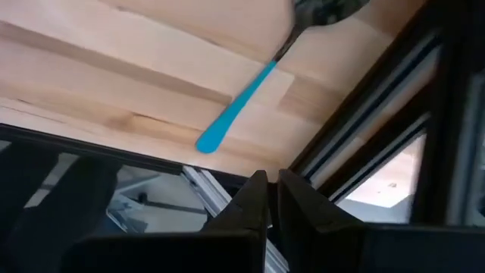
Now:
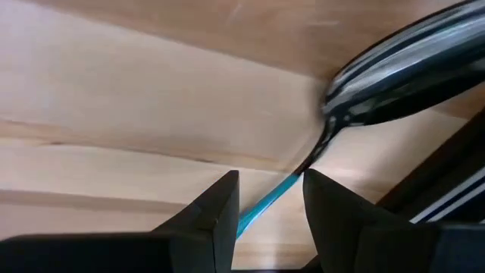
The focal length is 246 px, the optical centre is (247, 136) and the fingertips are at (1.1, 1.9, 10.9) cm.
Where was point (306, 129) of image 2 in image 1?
[281, 24]
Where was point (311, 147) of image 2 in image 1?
[283, 42]
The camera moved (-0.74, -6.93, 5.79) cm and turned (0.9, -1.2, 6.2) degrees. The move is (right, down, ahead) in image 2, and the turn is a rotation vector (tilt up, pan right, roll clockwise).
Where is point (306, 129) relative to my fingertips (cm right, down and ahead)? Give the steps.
In image 1: (281, 24)
Lens distortion: small
With the camera's turn undone = (281, 24) rotated by (-0.9, 1.2, -6.2) degrees = (274, 25)
Disparity in y = 25 - 129 = -104 px
Pixels from centre = 25 - 136 = -111 px
Depth = (focal length * move down - pixels from centre * move ahead) / disparity = (246 * (-6.93) - (-111) * 5.79) / (-104) = (-1704.78 - (-642.69)) / (-104) = -1062.09 / (-104) = 10.2 cm
Right of the camera = (x - centre x) * depth / focal length = (306 - 247) * 10.2 / 246 = 2.4 cm
Down from the camera = (y - centre y) * depth / focal length = (129 - 136) * 10.2 / 246 = -0.3 cm
From the fingertips = (right, down, depth) - fingertips = (2.4, -0.3, 10.2) - (1.1, 1.9, 10.9) = (1.3, -2.2, -0.7) cm
Between the fingers? no
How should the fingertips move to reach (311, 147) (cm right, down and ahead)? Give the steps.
In image 1: (283, 42)
Lens distortion: small
With the camera's turn undone = (283, 42) rotated by (-0.9, 1.2, -6.2) degrees = (278, 43)
Disparity in y = 43 - 147 = -104 px
Pixels from centre = 43 - 136 = -93 px
Depth = (focal length * move down - pixels from centre * move ahead) / disparity = (246 * (-6.93) - (-93) * 5.79) / (-104) = (-1704.78 - (-538.47)) / (-104) = -1166.31 / (-104) = 11.2 cm
Right of the camera = (x - centre x) * depth / focal length = (311 - 247) * 11.2 / 246 = 2.9 cm
Down from the camera = (y - centre y) * depth / focal length = (147 - 136) * 11.2 / 246 = 0.5 cm
From the fingertips = (right, down, depth) - fingertips = (2.9, 0.5, 11.2) - (1.1, 1.9, 10.9) = (1.8, -1.4, 0.3) cm
Between the fingers? maybe
